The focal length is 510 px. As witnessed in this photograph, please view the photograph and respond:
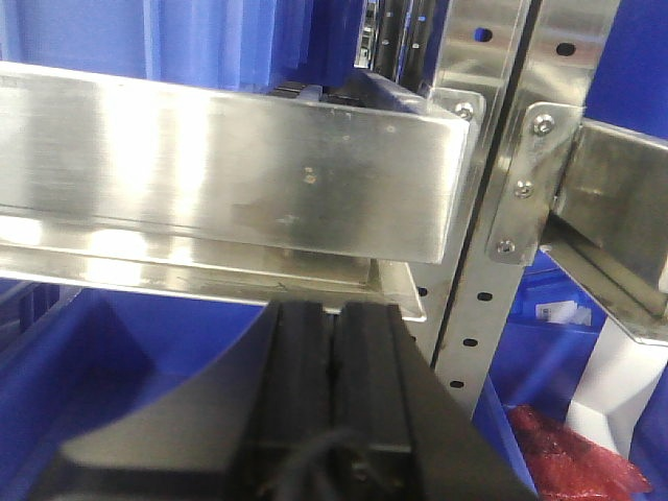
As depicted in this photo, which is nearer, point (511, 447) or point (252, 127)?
point (252, 127)

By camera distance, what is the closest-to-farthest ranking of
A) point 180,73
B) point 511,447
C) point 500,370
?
point 180,73 < point 511,447 < point 500,370

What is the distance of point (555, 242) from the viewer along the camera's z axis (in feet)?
1.27

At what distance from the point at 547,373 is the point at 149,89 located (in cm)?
95.5

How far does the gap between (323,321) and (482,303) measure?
0.34 meters

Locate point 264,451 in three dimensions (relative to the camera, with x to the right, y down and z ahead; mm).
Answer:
(-8, 31, 71)

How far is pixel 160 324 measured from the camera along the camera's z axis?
0.88 meters

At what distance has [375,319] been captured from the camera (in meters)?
0.11

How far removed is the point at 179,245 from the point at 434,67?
20.7cm

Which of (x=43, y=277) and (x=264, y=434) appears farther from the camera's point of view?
(x=43, y=277)

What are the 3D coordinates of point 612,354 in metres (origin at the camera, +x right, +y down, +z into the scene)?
(0.518, 0.226, 0.929)

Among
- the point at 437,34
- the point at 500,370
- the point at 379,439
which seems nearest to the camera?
the point at 379,439

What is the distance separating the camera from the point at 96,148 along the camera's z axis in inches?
8.96

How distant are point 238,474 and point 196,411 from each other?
14mm

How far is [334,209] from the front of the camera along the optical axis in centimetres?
23.9

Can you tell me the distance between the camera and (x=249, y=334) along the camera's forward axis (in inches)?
3.98

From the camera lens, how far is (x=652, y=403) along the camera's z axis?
910 millimetres

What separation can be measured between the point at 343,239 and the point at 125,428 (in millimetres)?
181

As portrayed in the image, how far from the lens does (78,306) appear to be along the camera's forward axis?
0.87 metres

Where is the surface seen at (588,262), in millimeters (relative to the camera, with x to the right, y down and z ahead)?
(185, 24, 361)

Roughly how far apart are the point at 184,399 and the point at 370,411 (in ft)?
0.09

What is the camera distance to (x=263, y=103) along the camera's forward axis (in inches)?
8.73

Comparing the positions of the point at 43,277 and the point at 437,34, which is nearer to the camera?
the point at 43,277
